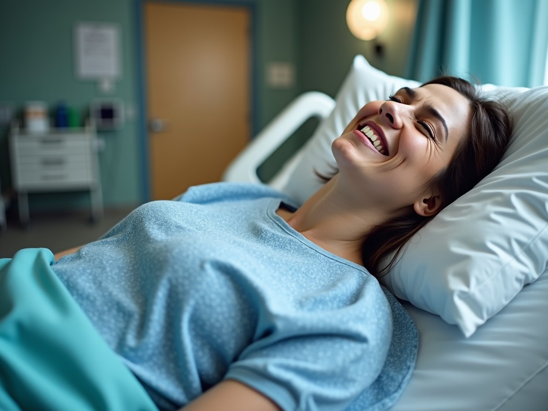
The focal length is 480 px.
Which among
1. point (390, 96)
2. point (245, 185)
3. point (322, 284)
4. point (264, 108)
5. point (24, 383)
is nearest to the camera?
point (24, 383)

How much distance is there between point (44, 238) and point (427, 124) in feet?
11.8

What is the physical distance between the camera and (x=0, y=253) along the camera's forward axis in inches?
135

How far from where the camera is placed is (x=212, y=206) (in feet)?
4.50

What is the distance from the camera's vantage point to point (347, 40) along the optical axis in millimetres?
4008

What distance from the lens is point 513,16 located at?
206cm

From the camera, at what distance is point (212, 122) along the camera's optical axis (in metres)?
5.08

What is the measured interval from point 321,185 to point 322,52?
3.27 metres

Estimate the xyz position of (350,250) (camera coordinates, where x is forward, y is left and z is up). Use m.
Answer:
(1.21, -0.19, -0.11)

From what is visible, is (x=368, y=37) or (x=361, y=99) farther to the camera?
(x=368, y=37)

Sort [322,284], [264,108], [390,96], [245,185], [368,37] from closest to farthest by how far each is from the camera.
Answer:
1. [322,284]
2. [390,96]
3. [245,185]
4. [368,37]
5. [264,108]

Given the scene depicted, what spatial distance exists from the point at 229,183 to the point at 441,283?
0.79m

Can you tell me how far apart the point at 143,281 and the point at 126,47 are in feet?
13.9

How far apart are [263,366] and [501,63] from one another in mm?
1844

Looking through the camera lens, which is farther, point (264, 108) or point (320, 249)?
point (264, 108)

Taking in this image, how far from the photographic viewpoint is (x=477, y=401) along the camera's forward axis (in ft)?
2.82

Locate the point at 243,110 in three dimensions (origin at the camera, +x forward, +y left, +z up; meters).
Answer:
(5.18, 0.32, 1.01)

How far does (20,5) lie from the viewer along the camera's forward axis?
437 cm

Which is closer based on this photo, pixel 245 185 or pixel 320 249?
pixel 320 249

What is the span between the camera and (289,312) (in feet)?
2.74

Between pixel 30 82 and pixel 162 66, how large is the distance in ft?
3.98

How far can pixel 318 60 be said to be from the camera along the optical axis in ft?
15.2

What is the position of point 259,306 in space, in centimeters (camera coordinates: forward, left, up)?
(86, 3, -18)
